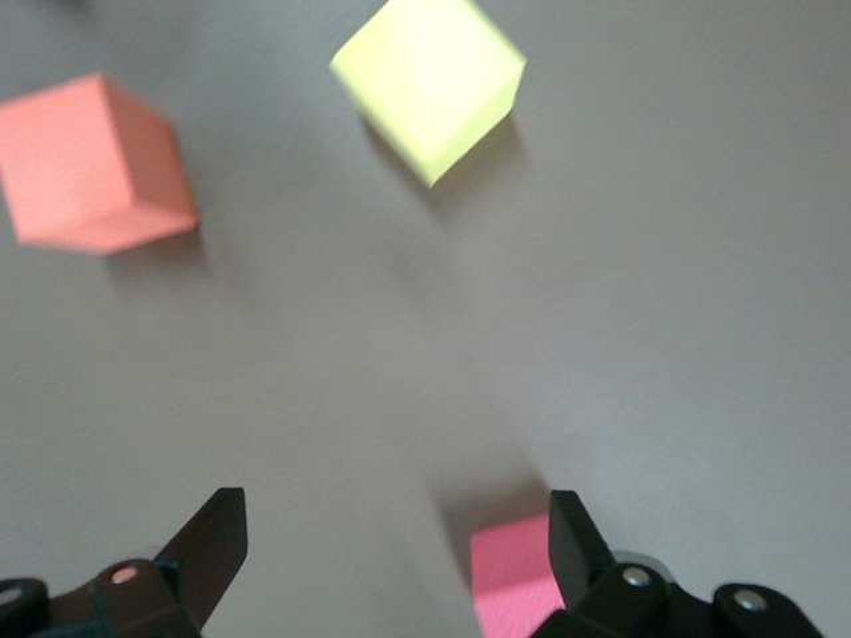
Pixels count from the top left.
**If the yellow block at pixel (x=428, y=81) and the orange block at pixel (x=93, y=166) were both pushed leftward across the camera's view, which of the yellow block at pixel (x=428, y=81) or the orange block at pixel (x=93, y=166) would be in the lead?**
The orange block.

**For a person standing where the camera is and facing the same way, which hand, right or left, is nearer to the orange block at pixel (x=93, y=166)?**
Left.

